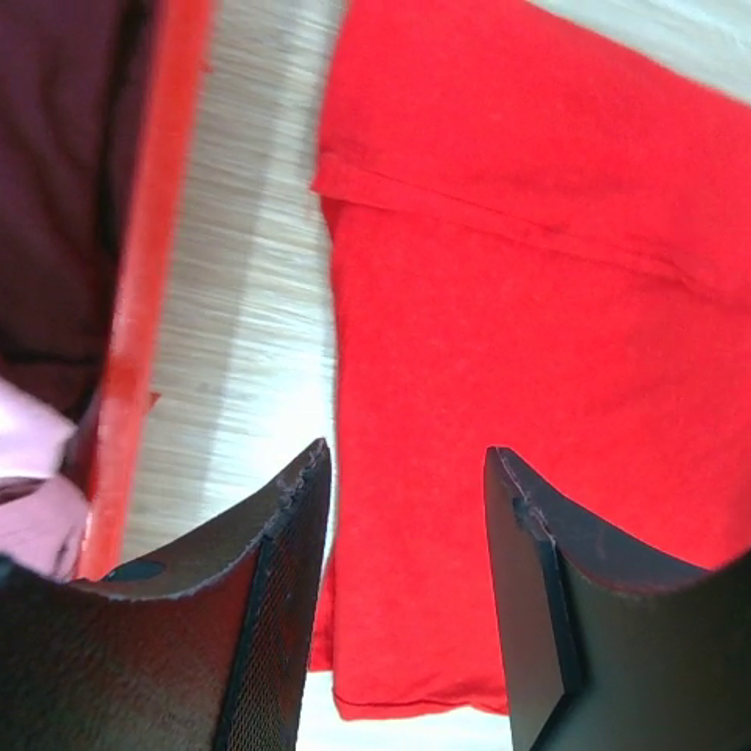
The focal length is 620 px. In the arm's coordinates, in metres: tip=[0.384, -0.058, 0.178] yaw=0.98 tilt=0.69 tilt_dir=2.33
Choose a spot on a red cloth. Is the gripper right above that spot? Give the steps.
Red cloth: at (606, 274)
Spot straight below the gripper: (356, 351)
Offset right in the picture ≈ 0.131 m
Offset up in the picture ≈ 0.036 m
Picture right, in the arm's axes = (cos(yaw), sin(yaw)) = (cos(0.98), sin(0.98)) = (0.557, 0.830)
Picture up, in the arm's axes = (-sin(yaw), cos(yaw)) = (-0.830, 0.557)
Move = offset right * picture right + offset up * picture up = 0.131 * (0.557, 0.830) + 0.036 * (-0.830, 0.557) = (0.043, 0.129) m
Target = tip + move = (0.384, -0.058) + (0.043, 0.129) = (0.427, 0.071) m
Length of the move = sqrt(0.043^2 + 0.129^2) = 0.136 m
Lined up (within 0.02 m)? 0.136 >= 0.02, so no
